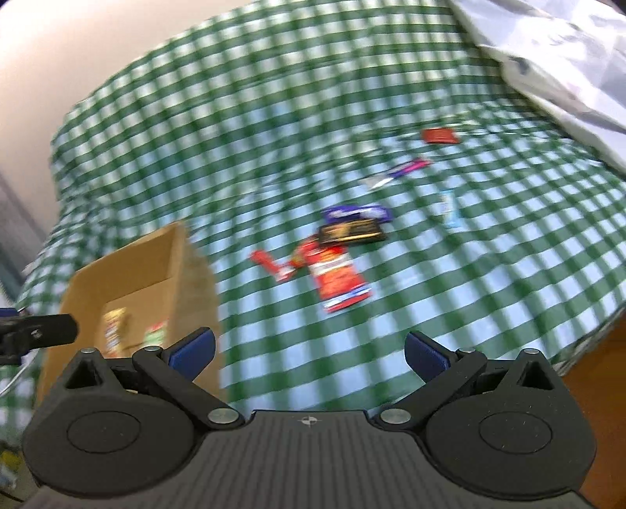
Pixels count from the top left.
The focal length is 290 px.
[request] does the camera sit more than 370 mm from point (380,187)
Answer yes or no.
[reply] Yes
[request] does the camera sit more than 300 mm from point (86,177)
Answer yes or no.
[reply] Yes
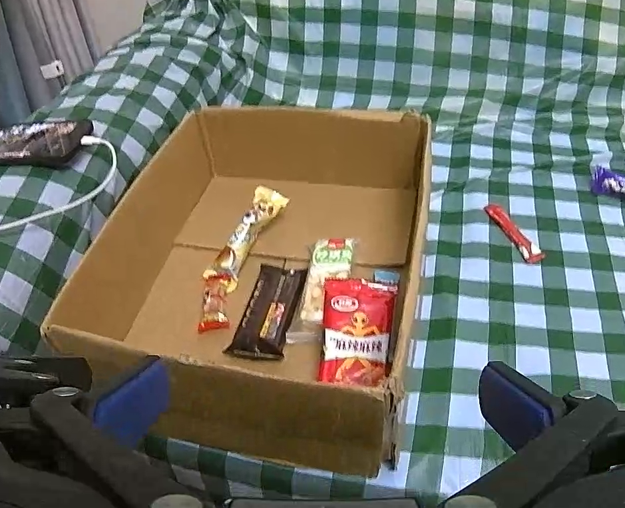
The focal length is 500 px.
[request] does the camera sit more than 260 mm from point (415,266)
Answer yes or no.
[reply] Yes
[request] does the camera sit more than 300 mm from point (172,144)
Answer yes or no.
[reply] Yes
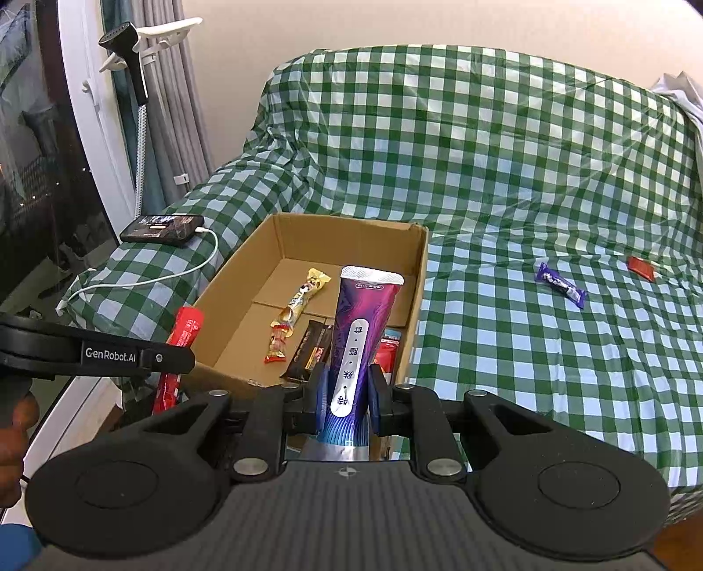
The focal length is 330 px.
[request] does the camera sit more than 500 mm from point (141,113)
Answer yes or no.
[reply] Yes
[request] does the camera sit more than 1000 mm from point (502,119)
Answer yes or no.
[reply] No
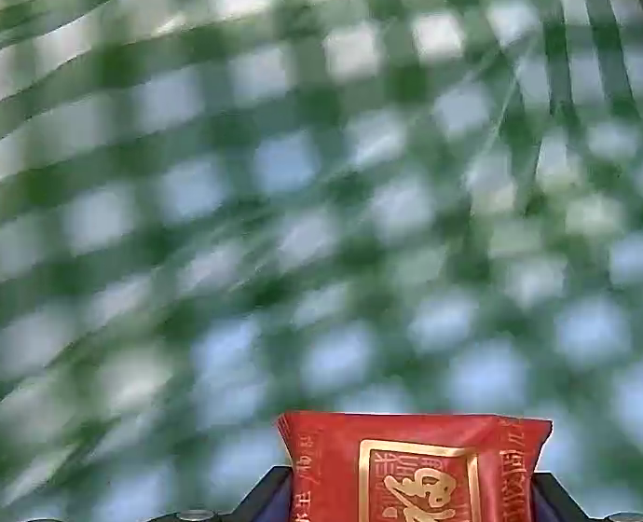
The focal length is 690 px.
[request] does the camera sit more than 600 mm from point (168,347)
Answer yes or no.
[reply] No
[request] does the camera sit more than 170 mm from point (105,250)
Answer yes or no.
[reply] Yes
